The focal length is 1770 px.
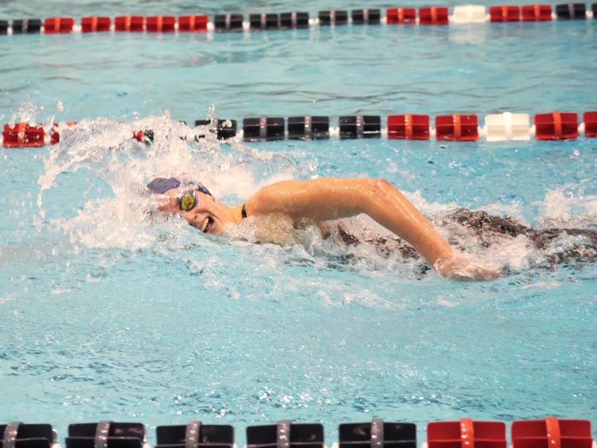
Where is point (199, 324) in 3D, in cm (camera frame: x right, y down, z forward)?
(-39, 40, 701)

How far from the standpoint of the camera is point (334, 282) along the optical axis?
7.39m

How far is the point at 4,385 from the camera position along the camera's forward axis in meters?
6.21

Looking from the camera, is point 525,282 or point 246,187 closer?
point 525,282

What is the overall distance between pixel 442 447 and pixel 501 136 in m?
6.18

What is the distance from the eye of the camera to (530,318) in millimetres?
6720

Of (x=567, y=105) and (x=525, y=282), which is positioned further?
(x=567, y=105)

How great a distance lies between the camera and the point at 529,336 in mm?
6454

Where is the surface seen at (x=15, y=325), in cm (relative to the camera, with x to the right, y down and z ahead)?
(-114, 41, 708)

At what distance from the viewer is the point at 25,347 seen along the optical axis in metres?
6.71

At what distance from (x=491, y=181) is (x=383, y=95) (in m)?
3.00

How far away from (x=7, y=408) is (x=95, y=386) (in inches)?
13.3

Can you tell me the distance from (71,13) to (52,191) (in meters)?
8.09

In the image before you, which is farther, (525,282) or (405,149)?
(405,149)

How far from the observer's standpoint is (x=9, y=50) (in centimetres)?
1573

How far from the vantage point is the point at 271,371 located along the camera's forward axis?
20.5ft

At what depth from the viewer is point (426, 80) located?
1331 cm

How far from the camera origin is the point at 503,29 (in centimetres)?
1569

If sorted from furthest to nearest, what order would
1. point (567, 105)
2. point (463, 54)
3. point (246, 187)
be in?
point (463, 54)
point (567, 105)
point (246, 187)

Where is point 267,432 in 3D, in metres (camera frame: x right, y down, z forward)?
(-0.09, 0.60, 5.11)

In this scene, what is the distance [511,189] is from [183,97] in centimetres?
395

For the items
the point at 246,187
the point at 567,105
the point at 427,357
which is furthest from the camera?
the point at 567,105

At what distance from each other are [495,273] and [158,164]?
328cm
